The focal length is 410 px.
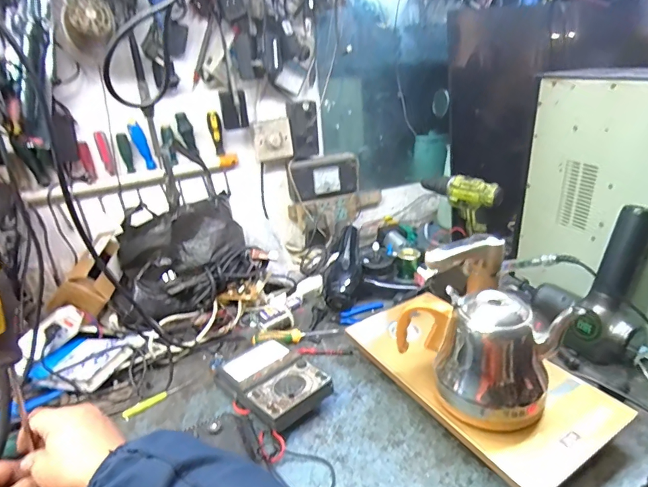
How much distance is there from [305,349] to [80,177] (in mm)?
608

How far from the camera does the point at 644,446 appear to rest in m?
0.539

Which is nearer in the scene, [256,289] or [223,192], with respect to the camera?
[256,289]

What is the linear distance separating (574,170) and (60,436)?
0.878 m

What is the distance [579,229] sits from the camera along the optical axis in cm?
77.7

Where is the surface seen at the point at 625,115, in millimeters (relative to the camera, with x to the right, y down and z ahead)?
(475, -202, 647)

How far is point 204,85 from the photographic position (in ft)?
3.044

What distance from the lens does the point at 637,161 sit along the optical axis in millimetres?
649

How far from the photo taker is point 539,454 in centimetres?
48.6

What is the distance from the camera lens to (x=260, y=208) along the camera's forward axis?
41.22 inches

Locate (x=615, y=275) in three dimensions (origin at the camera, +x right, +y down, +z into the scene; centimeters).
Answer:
(46.9, 5.1, 65.9)

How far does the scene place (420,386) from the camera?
0.604 m

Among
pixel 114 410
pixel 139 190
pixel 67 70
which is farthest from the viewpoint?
pixel 139 190

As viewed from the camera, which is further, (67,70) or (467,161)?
(467,161)

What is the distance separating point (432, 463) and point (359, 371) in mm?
202

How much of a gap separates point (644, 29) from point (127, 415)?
2.536 m

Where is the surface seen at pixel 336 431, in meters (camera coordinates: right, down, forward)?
(0.018, 0.273, 0.596)

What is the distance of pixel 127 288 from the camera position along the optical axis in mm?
832

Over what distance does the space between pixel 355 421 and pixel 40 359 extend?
22.78 inches

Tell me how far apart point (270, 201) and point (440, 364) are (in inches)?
25.51

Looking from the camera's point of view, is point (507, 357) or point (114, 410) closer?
point (507, 357)

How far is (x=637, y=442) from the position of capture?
54.5 centimetres

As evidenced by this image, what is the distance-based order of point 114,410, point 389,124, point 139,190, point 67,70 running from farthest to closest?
1. point 389,124
2. point 139,190
3. point 67,70
4. point 114,410
